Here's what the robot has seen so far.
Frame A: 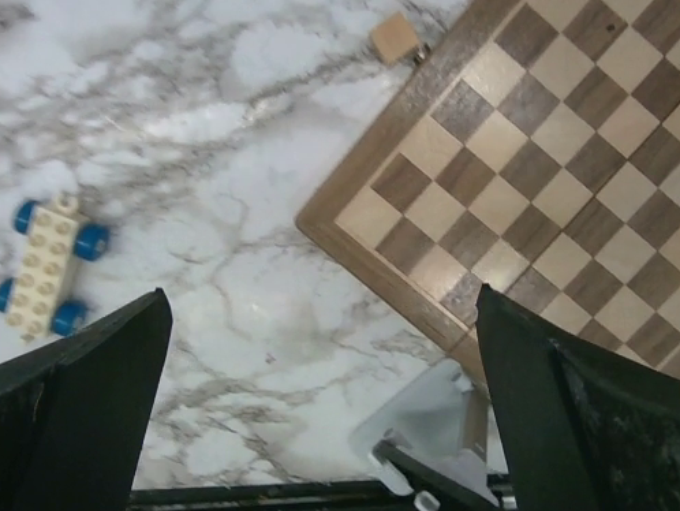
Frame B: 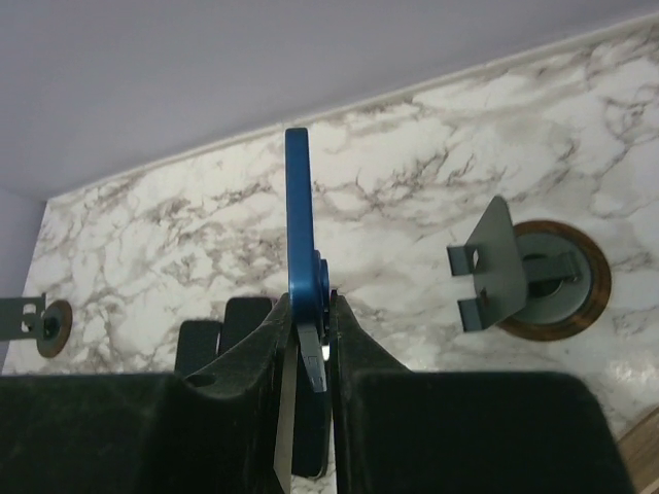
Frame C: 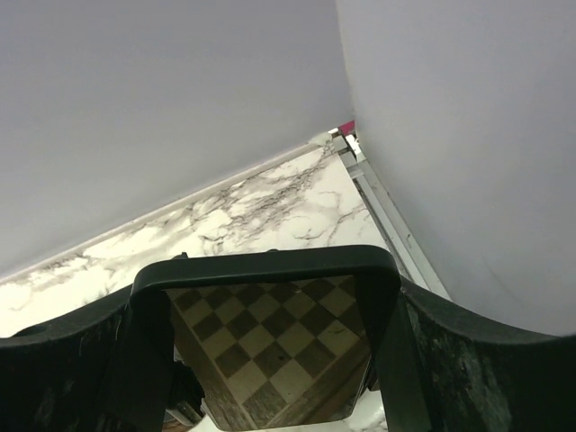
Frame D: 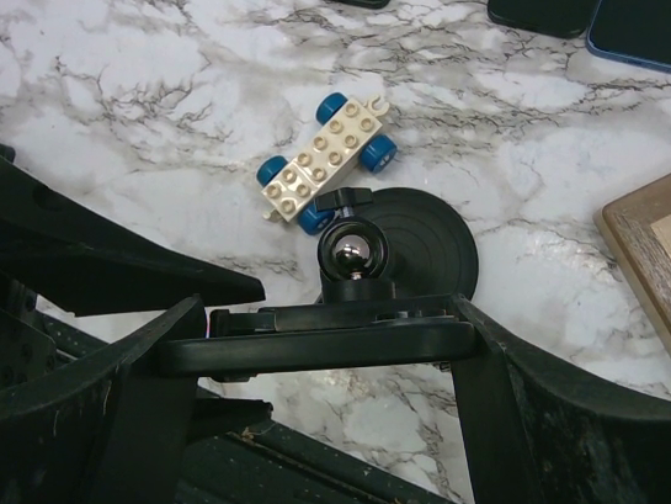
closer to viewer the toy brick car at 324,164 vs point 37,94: The toy brick car at 324,164
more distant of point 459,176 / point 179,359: Point 459,176
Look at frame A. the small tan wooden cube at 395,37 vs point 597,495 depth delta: 259 millimetres
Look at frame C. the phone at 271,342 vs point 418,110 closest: The phone at 271,342
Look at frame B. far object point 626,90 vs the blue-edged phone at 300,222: Point 626,90
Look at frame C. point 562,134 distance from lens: 137 millimetres
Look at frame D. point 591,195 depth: 321 millimetres
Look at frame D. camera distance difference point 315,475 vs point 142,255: 201 millimetres
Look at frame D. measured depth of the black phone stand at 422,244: 333 millimetres
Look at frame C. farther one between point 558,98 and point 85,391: Point 558,98
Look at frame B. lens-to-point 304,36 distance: 372 millimetres
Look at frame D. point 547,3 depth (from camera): 331 millimetres
